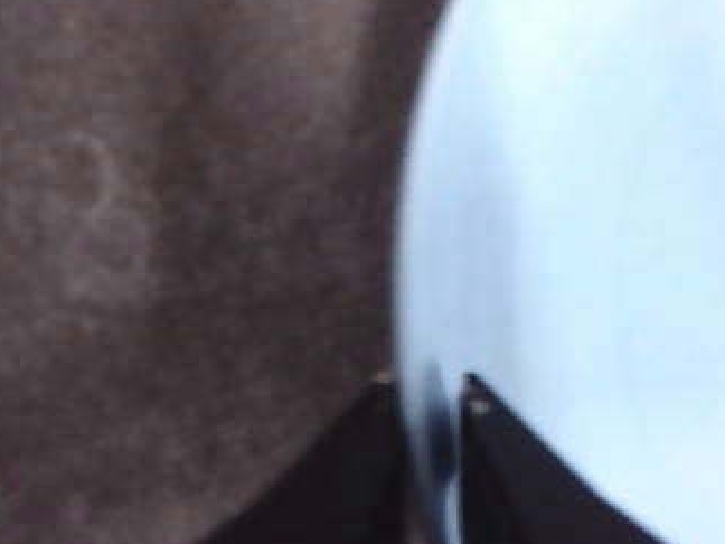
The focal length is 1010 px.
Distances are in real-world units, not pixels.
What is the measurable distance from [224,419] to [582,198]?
0.06 m

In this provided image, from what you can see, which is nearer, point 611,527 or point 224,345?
point 611,527

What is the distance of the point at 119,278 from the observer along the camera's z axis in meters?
0.14

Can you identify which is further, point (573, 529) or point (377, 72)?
point (377, 72)

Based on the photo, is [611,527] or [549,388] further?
[549,388]

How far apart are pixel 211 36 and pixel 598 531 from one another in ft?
0.30

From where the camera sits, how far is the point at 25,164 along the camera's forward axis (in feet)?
0.46

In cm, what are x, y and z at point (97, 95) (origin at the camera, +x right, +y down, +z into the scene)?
(-3.7, -2.5, 14.4)

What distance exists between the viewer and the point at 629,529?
9.1cm

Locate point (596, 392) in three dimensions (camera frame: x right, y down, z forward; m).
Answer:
(0.035, 0.018, 0.150)

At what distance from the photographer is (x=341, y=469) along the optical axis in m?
0.10

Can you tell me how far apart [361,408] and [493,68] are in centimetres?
5.7

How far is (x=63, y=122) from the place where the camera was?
0.14 metres

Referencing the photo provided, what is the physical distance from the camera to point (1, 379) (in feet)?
0.46

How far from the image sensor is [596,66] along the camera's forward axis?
0.15 meters

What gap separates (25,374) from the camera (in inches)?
5.52

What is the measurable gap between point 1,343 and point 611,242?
0.287 feet

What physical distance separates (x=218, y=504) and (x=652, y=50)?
0.306 feet

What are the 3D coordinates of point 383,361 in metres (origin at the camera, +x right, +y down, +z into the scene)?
(0.003, 0.013, 0.150)

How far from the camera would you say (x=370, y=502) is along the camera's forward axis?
4.00 inches
